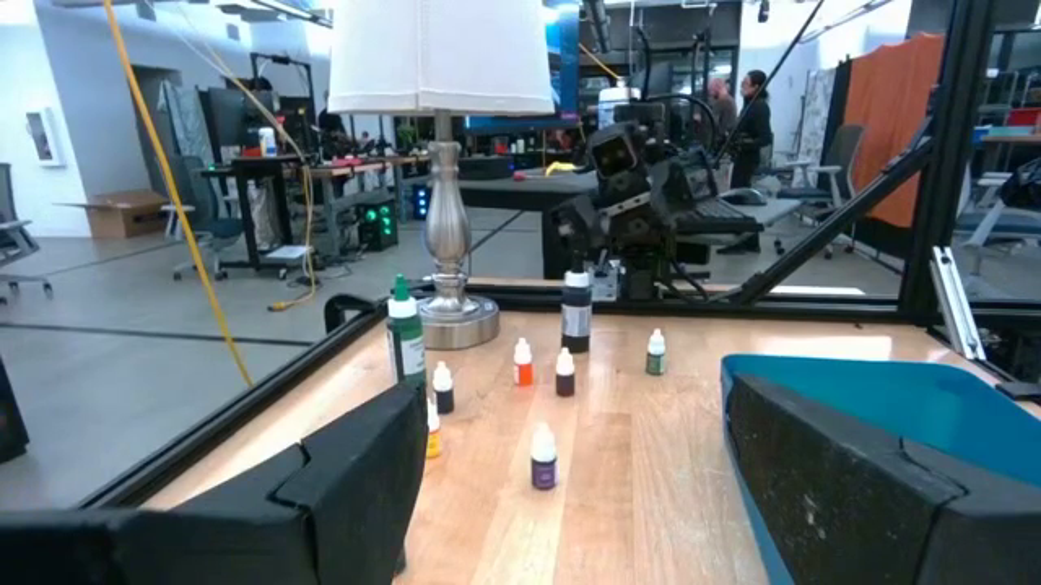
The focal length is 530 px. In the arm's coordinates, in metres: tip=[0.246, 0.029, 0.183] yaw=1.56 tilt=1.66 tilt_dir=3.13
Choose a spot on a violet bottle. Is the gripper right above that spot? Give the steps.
Violet bottle: pixel (542, 459)
Spot straight below the gripper: below the picture
Offset right in the picture: about -0.001 m
Offset up in the picture: about 0.238 m
Picture right, in the arm's axes = (cos(yaw), sin(yaw)) = (cos(1.56), sin(1.56)) = (0.011, 1.000)
Picture up, in the arm's axes = (-sin(yaw), cos(yaw)) = (-1.000, 0.011)
Move = offset right * picture right + offset up * picture up = -0.001 * (0.011, 1.000) + 0.238 * (-1.000, 0.011) = (-0.238, 0.002) m
Goal = tip + move = (0.246, 0.029) + (-0.238, 0.002) = (0.008, 0.031) m
Length of the move = sqrt((-0.238)^2 + 0.002^2) = 0.238 m
Lined up (within 0.02 m)? 0.238 >= 0.02, so no
